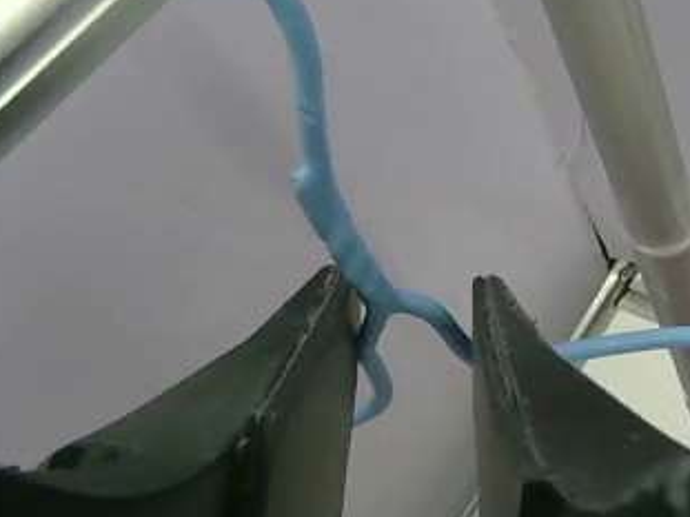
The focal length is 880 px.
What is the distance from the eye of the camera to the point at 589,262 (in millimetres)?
657

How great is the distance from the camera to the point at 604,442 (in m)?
0.08

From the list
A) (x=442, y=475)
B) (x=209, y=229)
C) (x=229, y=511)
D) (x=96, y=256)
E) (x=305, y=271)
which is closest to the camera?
(x=229, y=511)

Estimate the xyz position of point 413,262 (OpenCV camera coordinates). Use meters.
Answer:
(0.041, 0.002, 0.514)

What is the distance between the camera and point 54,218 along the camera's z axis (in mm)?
357

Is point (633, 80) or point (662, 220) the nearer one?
point (633, 80)

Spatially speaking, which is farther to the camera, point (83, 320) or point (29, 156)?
point (83, 320)

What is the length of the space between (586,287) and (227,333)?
0.33 m

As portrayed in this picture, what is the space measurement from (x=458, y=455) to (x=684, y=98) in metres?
0.29

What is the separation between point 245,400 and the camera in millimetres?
91

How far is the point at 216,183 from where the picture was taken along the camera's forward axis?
1.316ft

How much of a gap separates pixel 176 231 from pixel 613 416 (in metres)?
0.33

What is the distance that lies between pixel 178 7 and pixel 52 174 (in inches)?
3.30

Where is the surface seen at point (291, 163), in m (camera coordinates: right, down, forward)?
(-0.025, -0.047, 0.427)

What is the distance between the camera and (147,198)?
381 mm

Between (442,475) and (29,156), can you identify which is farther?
(442,475)

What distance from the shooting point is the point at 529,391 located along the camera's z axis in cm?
9.0

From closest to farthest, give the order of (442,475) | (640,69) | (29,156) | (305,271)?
(640,69)
(29,156)
(305,271)
(442,475)

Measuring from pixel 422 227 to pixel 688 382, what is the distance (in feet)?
0.76

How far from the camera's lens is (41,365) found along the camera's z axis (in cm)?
37.5

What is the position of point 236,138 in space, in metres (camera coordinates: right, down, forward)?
(-0.048, -0.055, 0.400)

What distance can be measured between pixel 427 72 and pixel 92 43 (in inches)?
15.11

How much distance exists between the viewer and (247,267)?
43.0 cm
